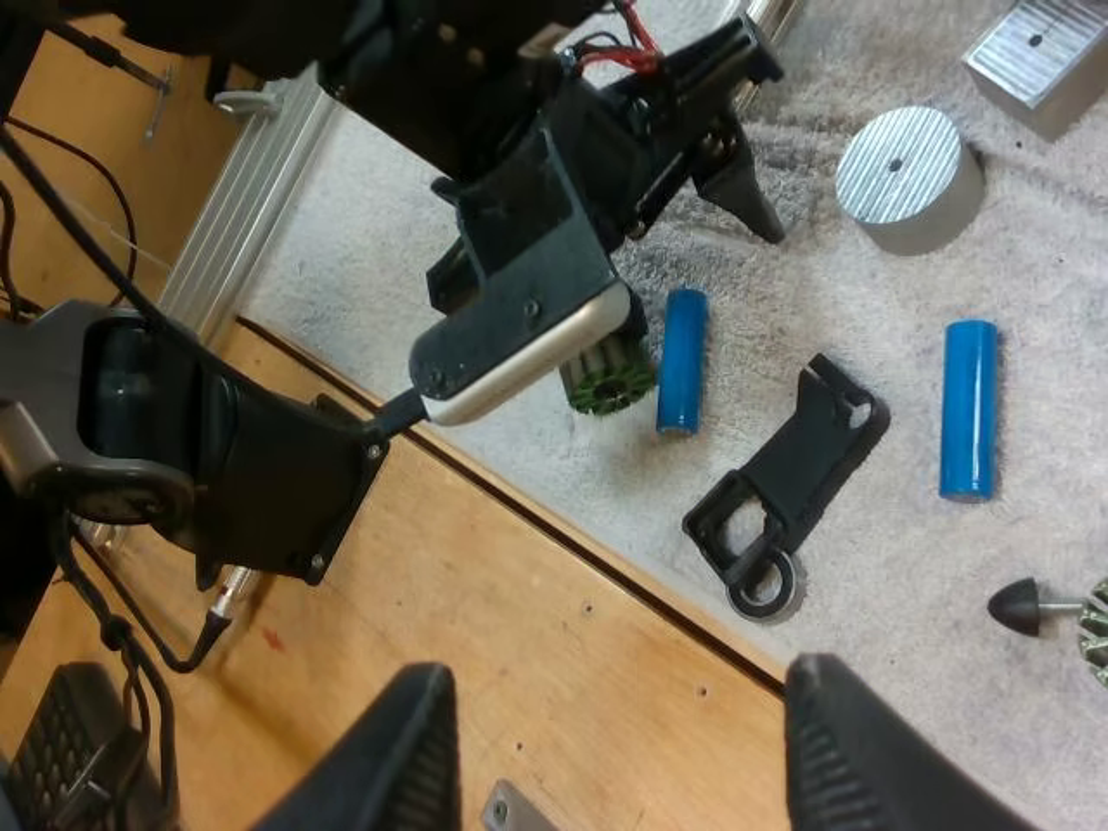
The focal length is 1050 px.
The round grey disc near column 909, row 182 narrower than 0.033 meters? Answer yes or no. no
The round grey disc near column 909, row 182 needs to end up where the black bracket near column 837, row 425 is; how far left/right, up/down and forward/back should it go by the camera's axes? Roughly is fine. left: 0.02 meters, down: 0.09 meters, forward: 0.01 meters
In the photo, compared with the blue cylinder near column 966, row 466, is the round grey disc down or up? up
